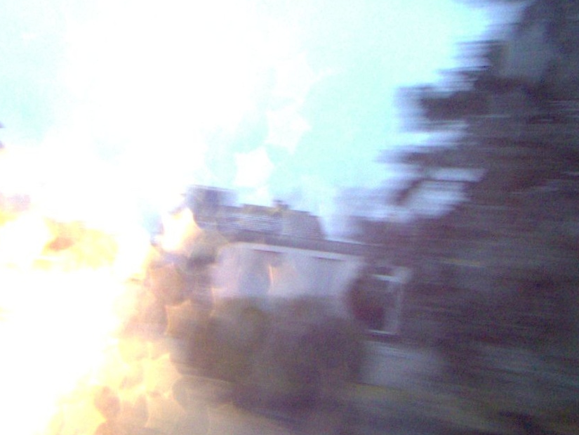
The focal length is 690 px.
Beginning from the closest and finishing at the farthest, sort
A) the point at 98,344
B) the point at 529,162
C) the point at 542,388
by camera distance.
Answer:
the point at 542,388 → the point at 529,162 → the point at 98,344

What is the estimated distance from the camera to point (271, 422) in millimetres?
7997

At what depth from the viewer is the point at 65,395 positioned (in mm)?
8481

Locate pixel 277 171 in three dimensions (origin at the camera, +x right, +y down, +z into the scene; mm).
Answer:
(-259, -794, 13052)

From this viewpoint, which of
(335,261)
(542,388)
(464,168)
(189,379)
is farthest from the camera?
(335,261)

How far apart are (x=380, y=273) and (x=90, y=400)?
3.84 meters

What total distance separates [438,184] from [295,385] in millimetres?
2913

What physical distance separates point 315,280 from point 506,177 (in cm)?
2130

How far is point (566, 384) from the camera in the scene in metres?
6.38

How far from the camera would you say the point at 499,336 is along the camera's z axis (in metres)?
7.79

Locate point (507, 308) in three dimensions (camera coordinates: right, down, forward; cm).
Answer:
(216, 90, 734)

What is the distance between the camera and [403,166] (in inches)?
320

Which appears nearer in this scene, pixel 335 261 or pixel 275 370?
pixel 275 370

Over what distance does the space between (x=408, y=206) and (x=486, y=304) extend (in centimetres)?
173

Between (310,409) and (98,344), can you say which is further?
(98,344)

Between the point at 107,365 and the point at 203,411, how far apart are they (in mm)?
4427

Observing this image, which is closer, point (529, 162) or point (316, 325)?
point (529, 162)

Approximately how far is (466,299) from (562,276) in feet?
3.80

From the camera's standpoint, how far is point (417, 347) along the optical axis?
7616 millimetres

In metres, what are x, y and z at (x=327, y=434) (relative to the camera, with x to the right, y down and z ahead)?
(0.39, 2.17, 7.17)

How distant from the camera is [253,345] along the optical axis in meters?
8.94

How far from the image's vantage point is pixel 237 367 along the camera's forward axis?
29.5 ft

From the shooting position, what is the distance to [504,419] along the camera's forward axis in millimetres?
7795
